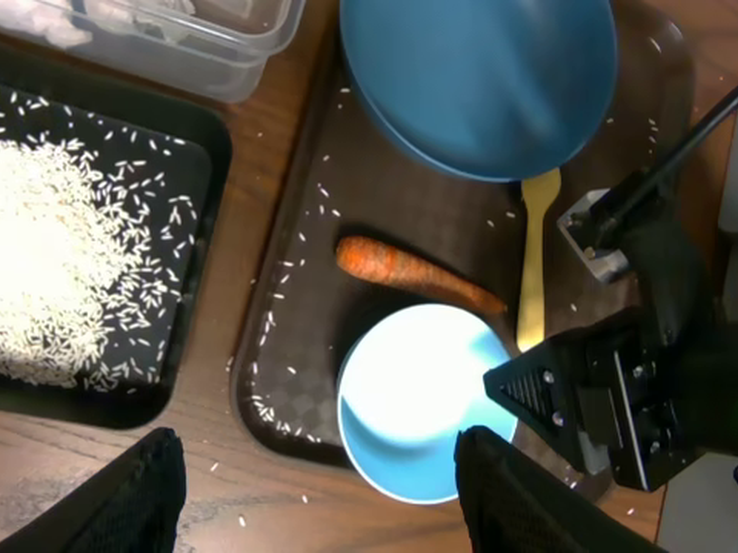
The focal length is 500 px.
Question: What's the approach-axis offset to the blue plate located at (412,397) from the fingertips? Measure in inches. Tell me briefly.
Answer: Something like 7.9in.

Question: Check whether the yellow spoon lies right of the TCP. True or false?
Answer: true

Question: how far is the yellow spoon in front of gripper along the direction its pointing
Measure in inches. Tell me briefly.
Answer: 11.4in more.

Question: The blue plate located at (412,397) sits on which side of the fingers, left or right? Tell me briefly.
Answer: Right!

